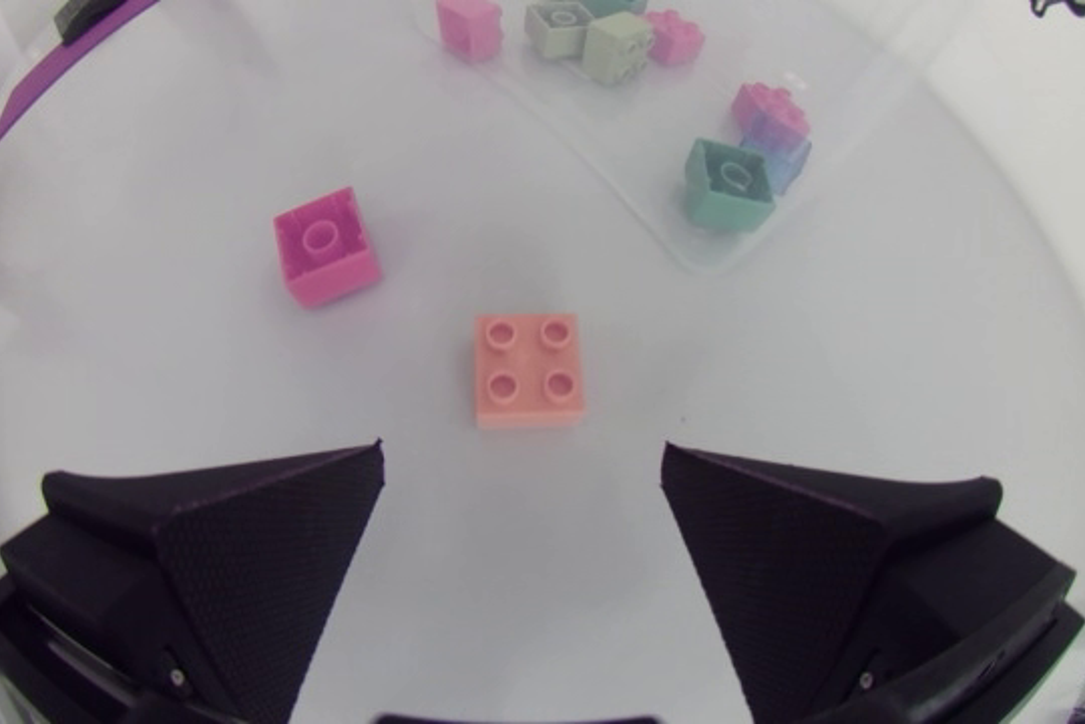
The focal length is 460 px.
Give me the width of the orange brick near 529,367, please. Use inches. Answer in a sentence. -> The real width of the orange brick near 529,367 is roughly 1.2 inches.
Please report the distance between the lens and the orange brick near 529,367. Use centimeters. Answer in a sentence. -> The range from the camera to the orange brick near 529,367 is 13.1 centimeters.
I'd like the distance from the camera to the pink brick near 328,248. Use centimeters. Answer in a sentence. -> In camera coordinates, the pink brick near 328,248 has a depth of 14.0 centimeters.
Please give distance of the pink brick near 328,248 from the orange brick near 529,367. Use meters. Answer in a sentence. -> The actual distance between the pink brick near 328,248 and the orange brick near 529,367 is close to 0.077 meters.
